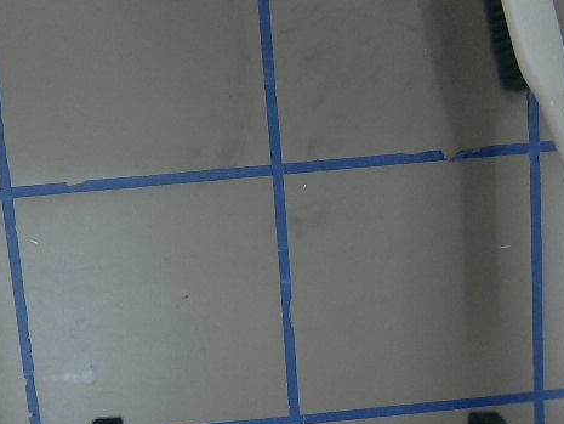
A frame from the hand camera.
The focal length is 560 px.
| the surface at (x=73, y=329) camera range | 0.508 meters |
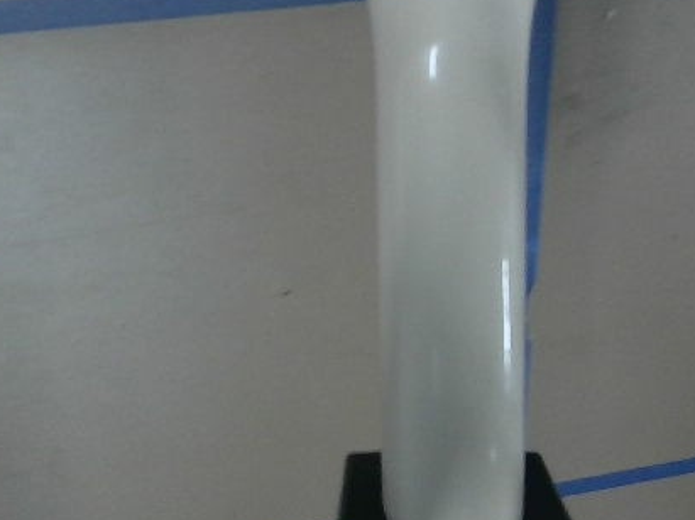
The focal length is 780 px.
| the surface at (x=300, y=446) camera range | 0.333 meters |
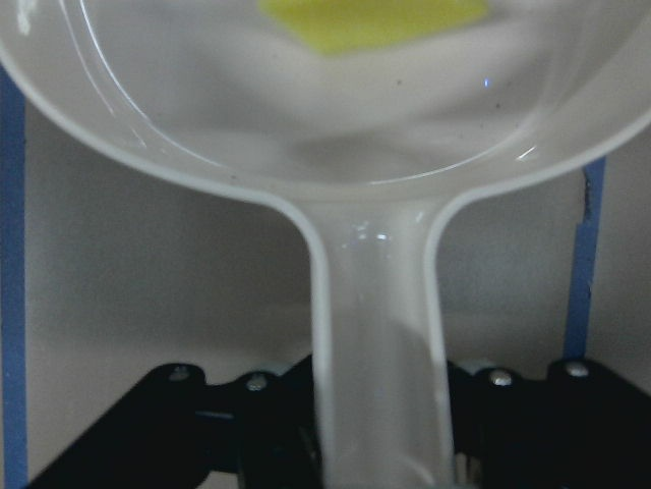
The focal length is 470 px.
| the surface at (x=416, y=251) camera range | 0.125 meters |
